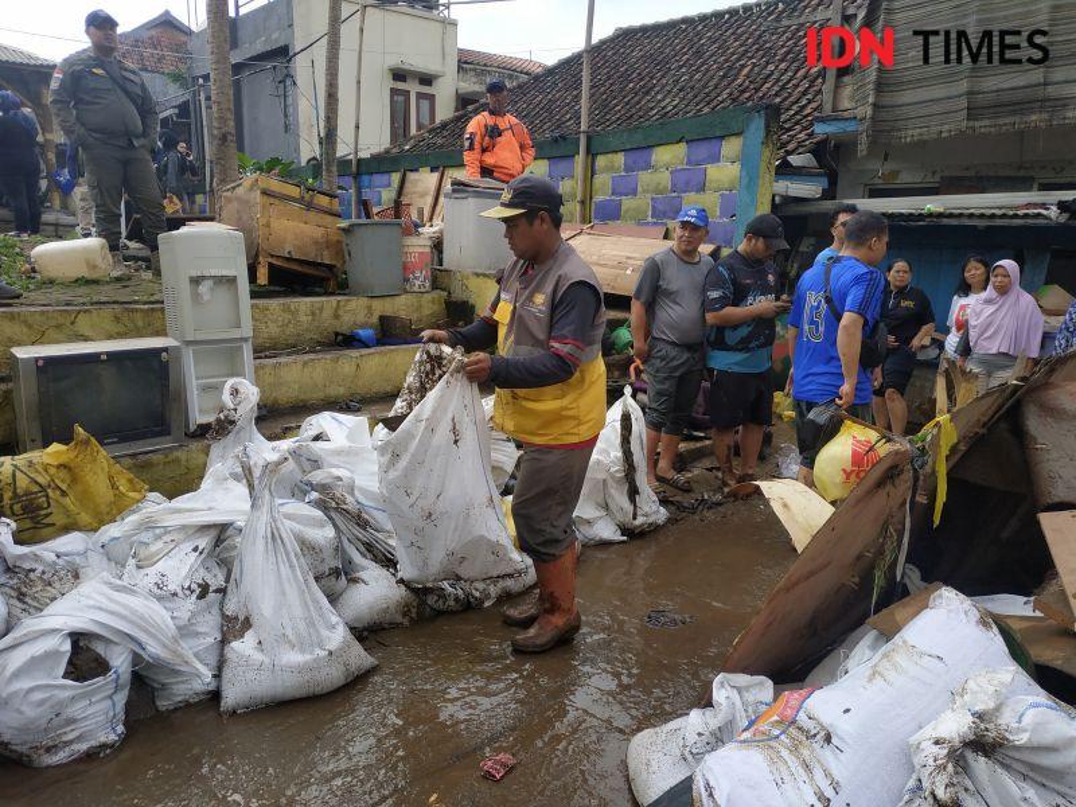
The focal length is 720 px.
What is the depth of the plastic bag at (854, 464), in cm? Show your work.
Endpoints: (872, 427), (819, 494)
Physical size ≈ 33.4 cm
Apparent size = √((872 − 819)² + (494 − 427)²) = 85 px
Depth = focal length × physical size ÷ apparent size = 720 × 33.4 ÷ 85 = 282.9 cm
